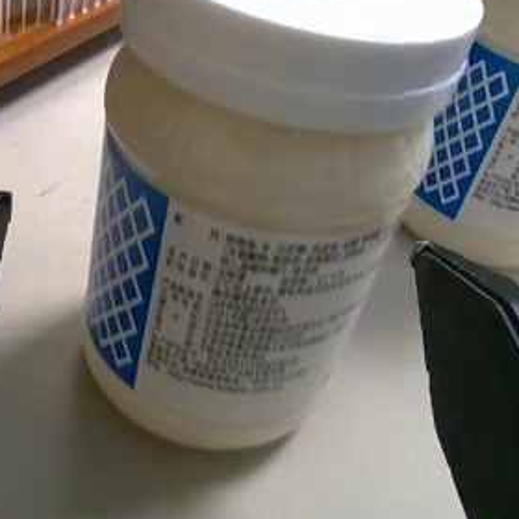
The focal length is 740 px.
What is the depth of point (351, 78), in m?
0.10
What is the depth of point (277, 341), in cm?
13.1
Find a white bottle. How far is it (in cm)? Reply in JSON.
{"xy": [291, 56], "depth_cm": 10.1}
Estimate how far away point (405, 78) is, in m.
0.11
